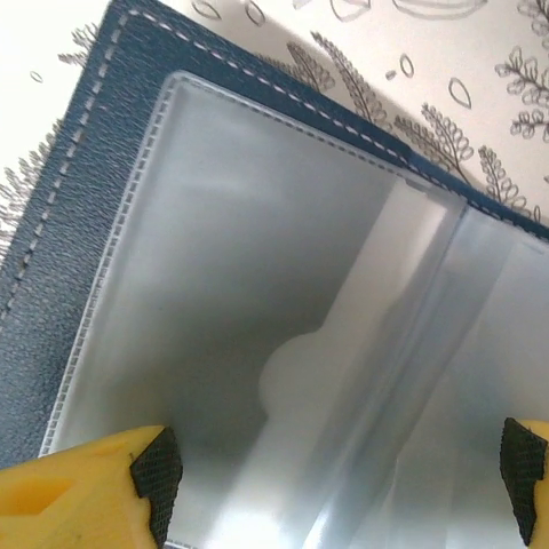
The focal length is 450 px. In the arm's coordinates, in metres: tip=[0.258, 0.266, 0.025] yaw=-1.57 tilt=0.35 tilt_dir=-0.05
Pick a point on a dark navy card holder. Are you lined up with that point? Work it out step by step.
Dark navy card holder: pixel (81, 219)
Where the gripper would land: (339, 425)
Gap right in the picture: about -0.056 m
Gap up in the picture: about 0.048 m
Picture right, in the arm's axes = (cos(yaw), sin(yaw)) = (cos(-1.57), sin(-1.57)) = (0.001, -1.000)
Picture up, in the arm's axes = (-sin(yaw), cos(yaw)) = (1.000, 0.001)
Move = gap right * picture right + gap up * picture up = -0.056 * (0.001, -1.000) + 0.048 * (1.000, 0.001) = (0.048, 0.056) m
Goal = tip + move = (0.258, 0.266) + (0.048, 0.056) = (0.306, 0.322) m
Distance to move = sqrt(0.048^2 + 0.056^2) = 0.074 m
Lined up (within 0.02 m)? 0.074 >= 0.02, so no
